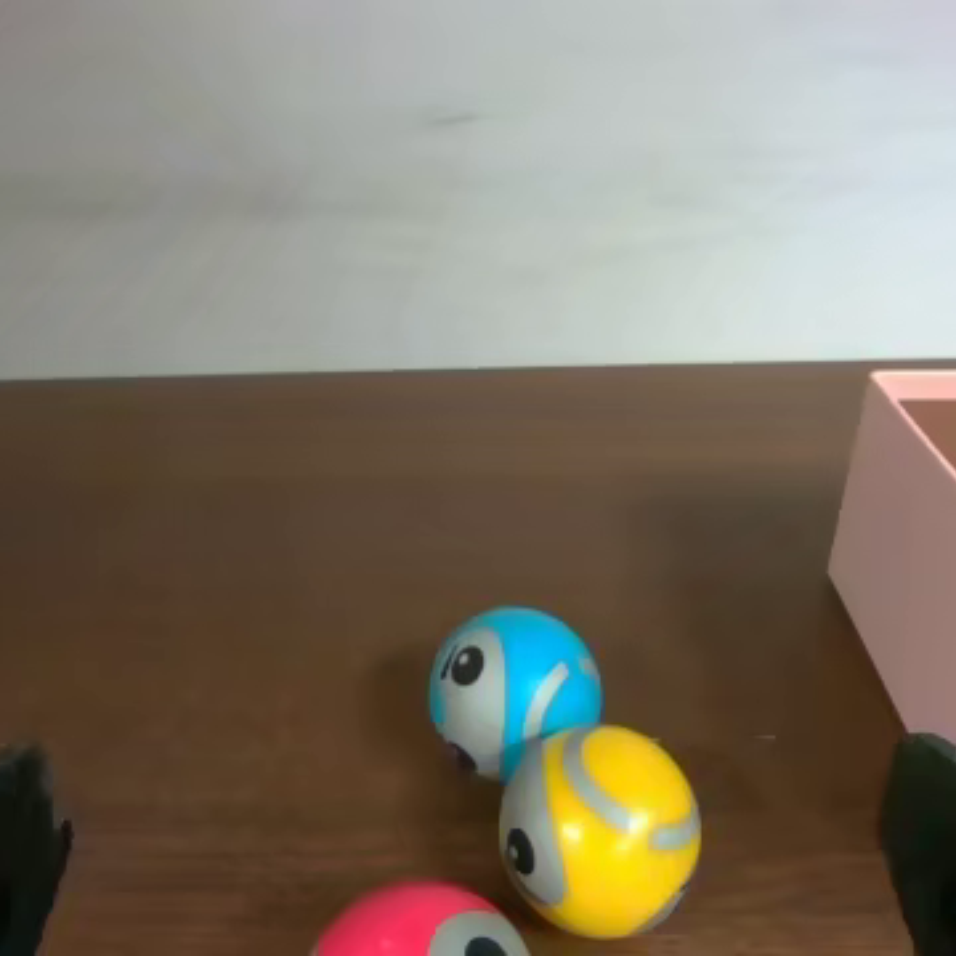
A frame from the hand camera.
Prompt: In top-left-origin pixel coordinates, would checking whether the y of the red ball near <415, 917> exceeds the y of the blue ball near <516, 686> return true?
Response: yes

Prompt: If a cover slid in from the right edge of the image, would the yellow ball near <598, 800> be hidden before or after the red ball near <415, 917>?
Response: before

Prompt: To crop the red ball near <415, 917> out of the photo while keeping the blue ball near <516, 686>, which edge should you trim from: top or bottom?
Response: bottom

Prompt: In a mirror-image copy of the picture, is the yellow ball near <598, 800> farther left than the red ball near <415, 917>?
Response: yes

